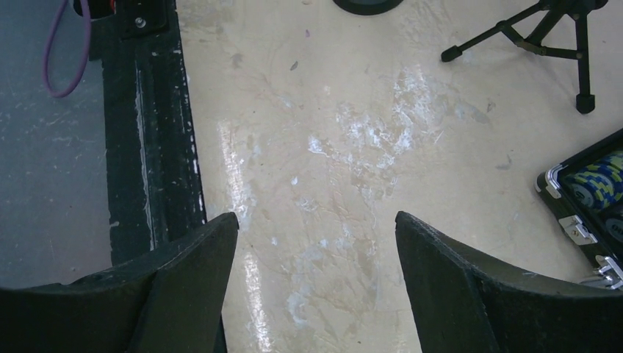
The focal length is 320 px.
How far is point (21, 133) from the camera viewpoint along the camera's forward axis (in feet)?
1.35

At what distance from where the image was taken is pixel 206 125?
1.294 ft

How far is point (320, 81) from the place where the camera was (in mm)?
393

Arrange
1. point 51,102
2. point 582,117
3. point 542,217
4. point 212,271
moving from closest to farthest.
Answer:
point 212,271
point 542,217
point 582,117
point 51,102

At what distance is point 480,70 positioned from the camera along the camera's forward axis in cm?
37.4

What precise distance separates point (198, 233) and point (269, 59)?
34.5cm

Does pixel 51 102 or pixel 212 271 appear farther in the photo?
pixel 51 102

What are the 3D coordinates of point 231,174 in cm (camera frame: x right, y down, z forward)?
(-10.1, -0.7, 37.4)

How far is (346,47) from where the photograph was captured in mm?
401

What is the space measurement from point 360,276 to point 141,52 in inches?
15.92

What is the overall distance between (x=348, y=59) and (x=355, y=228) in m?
0.21

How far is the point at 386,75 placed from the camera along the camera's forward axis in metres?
0.39

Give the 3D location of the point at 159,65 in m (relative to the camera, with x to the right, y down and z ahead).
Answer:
(-0.210, -0.154, 0.421)

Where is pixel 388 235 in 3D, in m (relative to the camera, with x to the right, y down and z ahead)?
(0.075, 0.058, 0.337)

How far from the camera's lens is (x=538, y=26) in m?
0.33

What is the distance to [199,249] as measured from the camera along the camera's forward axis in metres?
0.10

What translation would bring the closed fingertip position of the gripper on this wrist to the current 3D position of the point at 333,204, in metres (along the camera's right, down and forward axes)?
(0.019, -0.001, 0.204)

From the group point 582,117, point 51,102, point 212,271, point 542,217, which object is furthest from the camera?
point 51,102

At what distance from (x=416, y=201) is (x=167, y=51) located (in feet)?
1.23

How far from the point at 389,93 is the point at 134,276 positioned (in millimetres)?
354

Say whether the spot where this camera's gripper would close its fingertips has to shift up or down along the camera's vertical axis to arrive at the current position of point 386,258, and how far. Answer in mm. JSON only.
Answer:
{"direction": "down", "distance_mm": 54}

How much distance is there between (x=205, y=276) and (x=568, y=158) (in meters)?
0.35

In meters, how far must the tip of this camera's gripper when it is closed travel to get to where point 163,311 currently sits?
0.08

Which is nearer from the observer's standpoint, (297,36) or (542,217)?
(542,217)

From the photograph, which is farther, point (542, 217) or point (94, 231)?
point (94, 231)

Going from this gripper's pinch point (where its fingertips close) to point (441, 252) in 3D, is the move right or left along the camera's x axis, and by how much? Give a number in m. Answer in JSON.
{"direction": "right", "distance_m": 0.039}

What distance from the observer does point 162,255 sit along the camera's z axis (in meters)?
0.09
